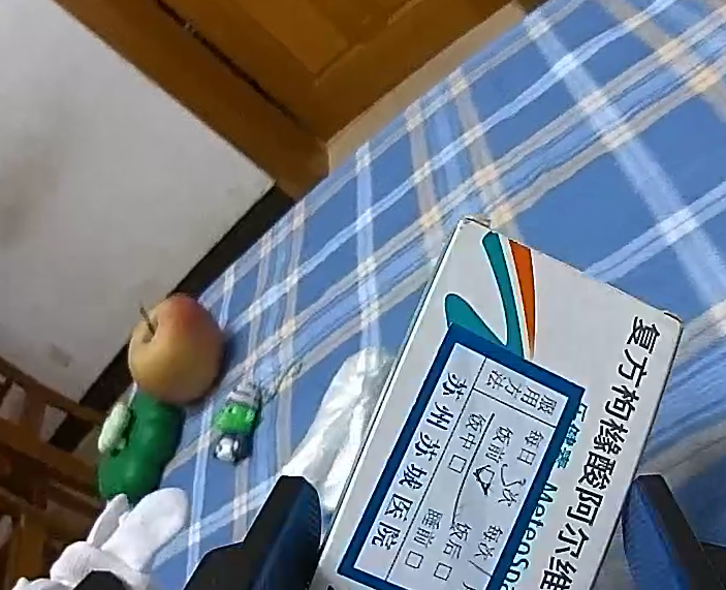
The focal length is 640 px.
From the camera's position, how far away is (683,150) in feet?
0.756

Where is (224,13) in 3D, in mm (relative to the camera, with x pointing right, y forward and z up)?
(-465, 1861, 881)

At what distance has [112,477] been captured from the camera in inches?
16.79

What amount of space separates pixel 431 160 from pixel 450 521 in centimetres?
29.9

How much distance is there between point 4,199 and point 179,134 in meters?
0.661

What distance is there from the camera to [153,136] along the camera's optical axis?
1.801 meters

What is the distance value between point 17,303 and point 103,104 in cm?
86.4

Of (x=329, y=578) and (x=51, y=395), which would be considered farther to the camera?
(x=51, y=395)

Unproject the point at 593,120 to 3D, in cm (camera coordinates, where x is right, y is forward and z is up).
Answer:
(10.8, 28.5, 8.5)

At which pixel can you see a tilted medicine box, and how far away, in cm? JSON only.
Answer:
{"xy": [491, 506], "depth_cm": 10.5}

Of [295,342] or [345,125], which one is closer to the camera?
[295,342]

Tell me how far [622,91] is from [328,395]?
19.9cm

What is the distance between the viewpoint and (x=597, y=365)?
0.112 metres

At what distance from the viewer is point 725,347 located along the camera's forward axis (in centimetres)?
17.3

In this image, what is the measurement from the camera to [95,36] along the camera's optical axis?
1579 mm

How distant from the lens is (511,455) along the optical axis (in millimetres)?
107

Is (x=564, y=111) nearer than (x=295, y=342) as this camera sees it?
Yes

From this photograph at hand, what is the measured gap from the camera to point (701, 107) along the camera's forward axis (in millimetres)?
235
